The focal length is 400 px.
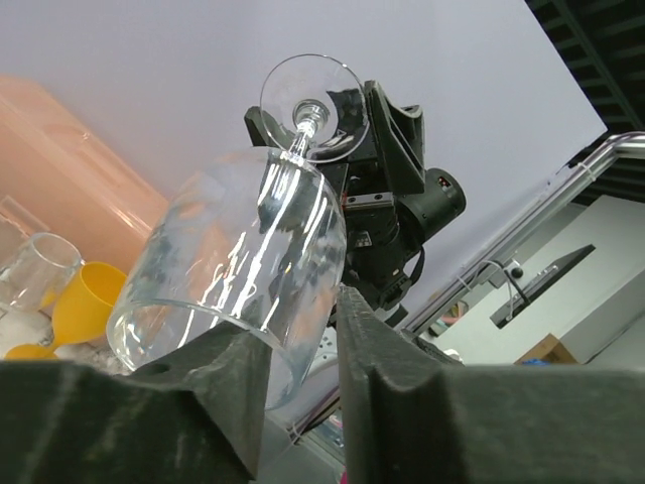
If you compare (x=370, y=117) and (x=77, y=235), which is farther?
(x=77, y=235)

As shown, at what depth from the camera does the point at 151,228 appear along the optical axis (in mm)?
630

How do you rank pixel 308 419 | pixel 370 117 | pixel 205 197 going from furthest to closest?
pixel 308 419 > pixel 370 117 > pixel 205 197

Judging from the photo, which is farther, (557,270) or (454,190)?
(557,270)

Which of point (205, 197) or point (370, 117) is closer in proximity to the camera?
point (205, 197)

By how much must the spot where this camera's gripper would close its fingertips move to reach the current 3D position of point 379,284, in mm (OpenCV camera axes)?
(61, 19, 246)

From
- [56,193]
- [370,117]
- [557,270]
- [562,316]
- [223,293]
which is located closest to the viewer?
[223,293]

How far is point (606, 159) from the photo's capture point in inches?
29.65

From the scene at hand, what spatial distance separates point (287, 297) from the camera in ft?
0.400

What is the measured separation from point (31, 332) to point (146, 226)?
22.1 centimetres

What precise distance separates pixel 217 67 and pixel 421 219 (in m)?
0.548

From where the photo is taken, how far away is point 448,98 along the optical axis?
2.457ft

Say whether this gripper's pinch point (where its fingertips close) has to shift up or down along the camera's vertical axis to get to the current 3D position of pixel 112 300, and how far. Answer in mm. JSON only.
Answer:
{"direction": "down", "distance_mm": 56}

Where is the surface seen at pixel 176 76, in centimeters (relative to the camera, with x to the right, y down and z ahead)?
(-27.2, -31.3, 71.9)

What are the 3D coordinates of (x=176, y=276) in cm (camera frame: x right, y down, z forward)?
(-4.4, 0.9, 11.7)

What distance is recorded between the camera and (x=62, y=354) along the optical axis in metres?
0.589

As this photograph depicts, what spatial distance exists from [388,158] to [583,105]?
727 mm

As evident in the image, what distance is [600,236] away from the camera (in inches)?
133.32

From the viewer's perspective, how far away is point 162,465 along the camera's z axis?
0.133ft

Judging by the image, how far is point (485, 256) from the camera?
812 millimetres

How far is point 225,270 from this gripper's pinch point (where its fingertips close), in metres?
0.042

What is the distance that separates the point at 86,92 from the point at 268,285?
786mm

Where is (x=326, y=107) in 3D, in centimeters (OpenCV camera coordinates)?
(0.0, -8.2, 23.2)

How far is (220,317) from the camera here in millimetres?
108

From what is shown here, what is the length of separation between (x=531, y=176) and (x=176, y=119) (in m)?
0.708

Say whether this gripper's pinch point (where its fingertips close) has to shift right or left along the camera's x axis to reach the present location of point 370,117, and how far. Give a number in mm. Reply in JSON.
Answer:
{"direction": "right", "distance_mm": 32}

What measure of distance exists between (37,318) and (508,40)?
925mm
